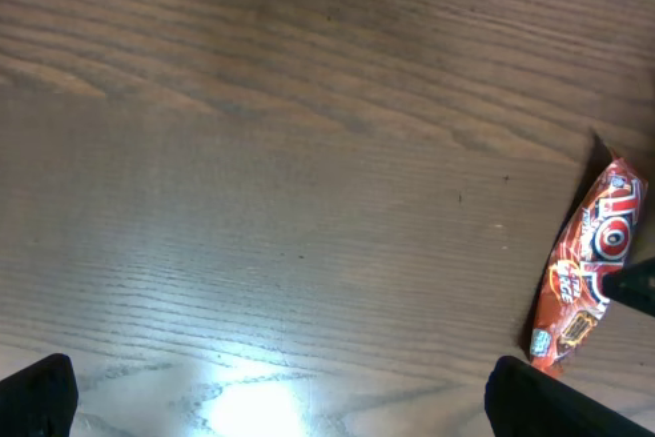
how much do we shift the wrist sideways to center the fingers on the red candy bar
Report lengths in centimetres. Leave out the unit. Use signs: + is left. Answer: -23.5
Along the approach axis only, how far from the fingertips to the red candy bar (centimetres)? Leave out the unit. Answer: 21.2
